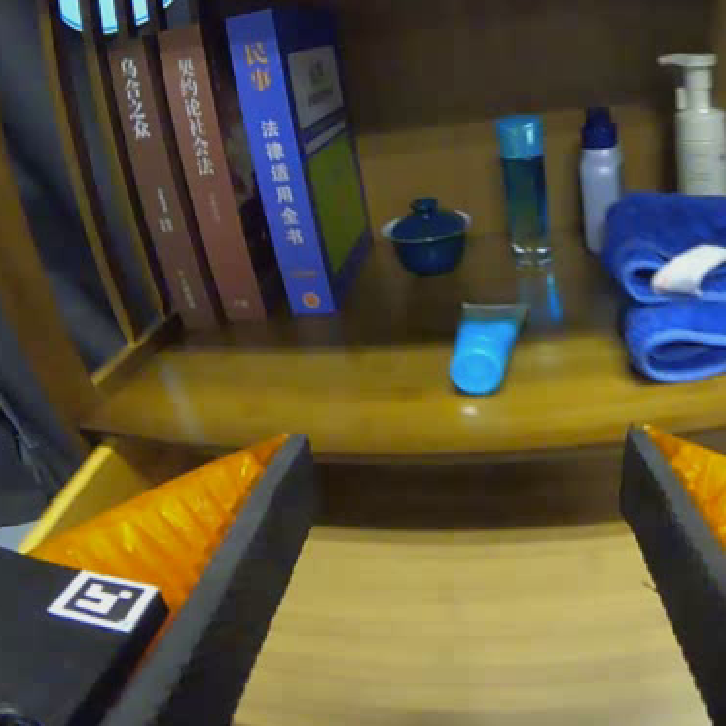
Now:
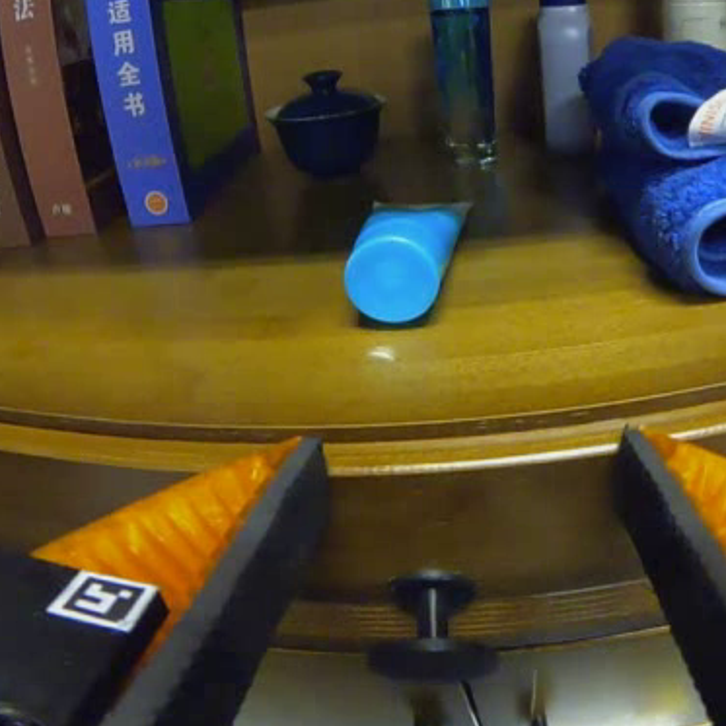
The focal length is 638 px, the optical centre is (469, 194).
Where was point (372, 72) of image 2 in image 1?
[460, 191]
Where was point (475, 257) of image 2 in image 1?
[528, 348]
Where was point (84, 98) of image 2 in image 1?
[254, 226]
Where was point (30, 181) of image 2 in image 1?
[217, 285]
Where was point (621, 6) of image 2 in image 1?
[651, 132]
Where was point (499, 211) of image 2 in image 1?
[547, 312]
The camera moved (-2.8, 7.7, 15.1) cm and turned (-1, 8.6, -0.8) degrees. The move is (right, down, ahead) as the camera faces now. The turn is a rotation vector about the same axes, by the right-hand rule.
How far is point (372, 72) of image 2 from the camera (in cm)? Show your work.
Same point in image 1: (460, 191)
Lens distortion: too large to triangulate
Estimated depth ≈ 47.0 cm
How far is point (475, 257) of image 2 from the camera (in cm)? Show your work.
Same point in image 1: (528, 348)
Lens distortion: too large to triangulate
Estimated depth ≈ 24.8 cm
